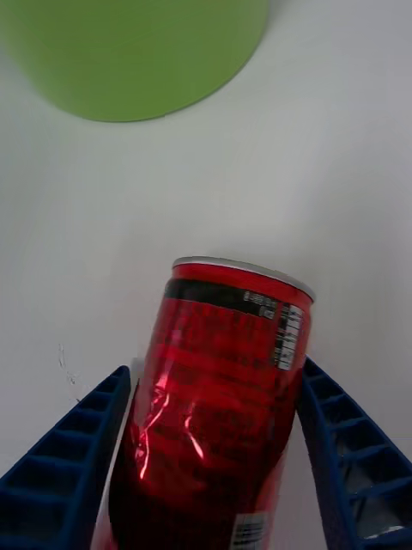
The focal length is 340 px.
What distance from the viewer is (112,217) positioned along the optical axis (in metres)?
0.169

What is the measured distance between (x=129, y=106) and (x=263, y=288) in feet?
0.413

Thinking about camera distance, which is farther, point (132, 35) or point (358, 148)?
point (358, 148)

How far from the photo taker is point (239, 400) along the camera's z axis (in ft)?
0.312

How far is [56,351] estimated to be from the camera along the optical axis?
15.5 cm

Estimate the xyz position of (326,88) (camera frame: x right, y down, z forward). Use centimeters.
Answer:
(6.3, -9.7, 17.0)

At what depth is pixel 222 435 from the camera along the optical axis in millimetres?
93

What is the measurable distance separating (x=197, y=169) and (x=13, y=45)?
9.8cm

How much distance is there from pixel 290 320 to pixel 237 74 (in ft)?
0.475

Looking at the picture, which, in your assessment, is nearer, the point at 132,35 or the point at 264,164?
the point at 132,35

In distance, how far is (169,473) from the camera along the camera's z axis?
92 millimetres

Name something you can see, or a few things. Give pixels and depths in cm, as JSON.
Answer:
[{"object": "small red metal drink can", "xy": [215, 395], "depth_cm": 9.5}]

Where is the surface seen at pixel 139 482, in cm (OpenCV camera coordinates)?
(-1.8, 5.8, 9.4)

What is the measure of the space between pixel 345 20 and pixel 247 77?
0.061m

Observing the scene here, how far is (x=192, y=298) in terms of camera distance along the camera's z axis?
0.344 feet

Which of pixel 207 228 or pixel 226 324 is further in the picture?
pixel 207 228

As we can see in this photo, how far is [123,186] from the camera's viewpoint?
0.173m

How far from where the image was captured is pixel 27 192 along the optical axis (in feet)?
0.590
